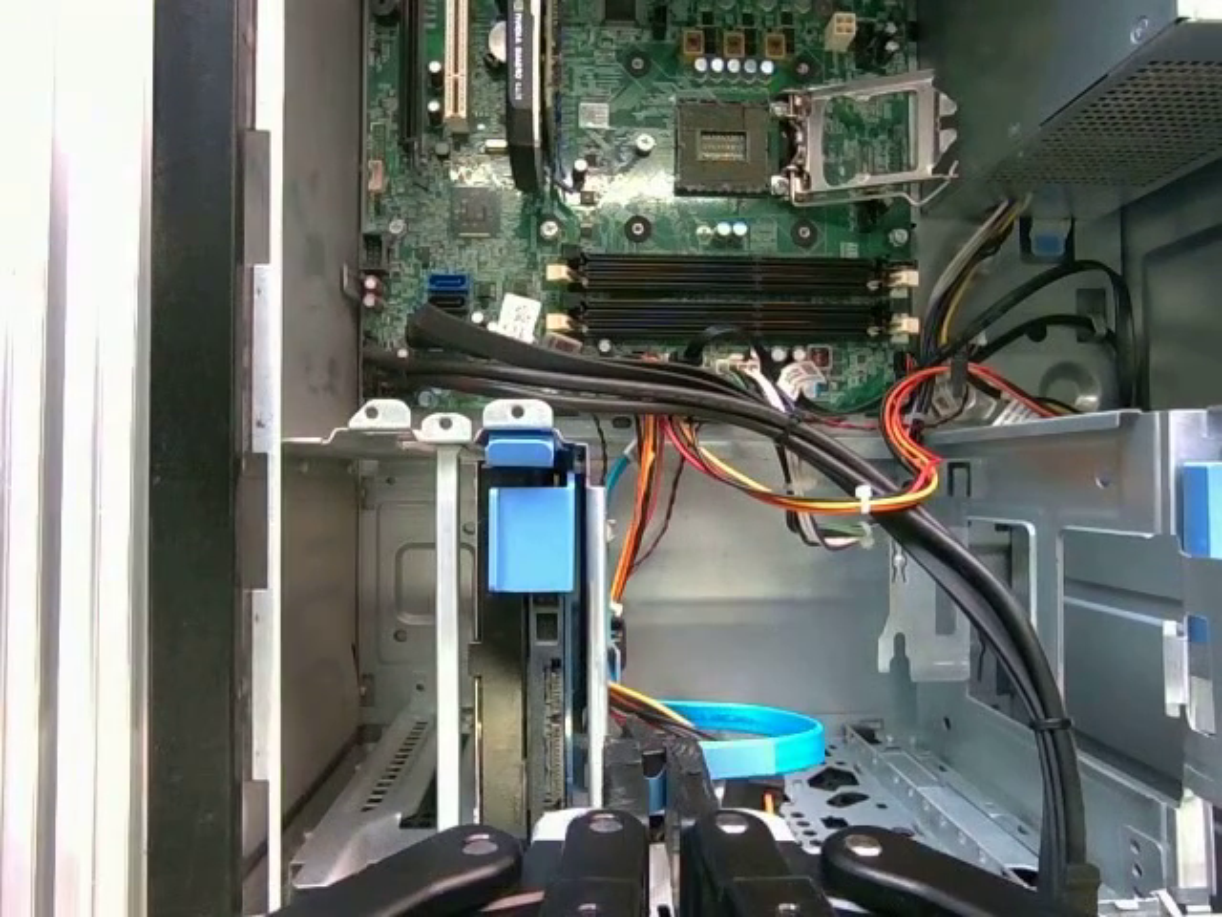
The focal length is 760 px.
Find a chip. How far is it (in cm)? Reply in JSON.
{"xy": [472, 205], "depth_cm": 32.9}
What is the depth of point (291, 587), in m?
0.25
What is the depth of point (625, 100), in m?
0.34
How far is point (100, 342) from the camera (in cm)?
33.5
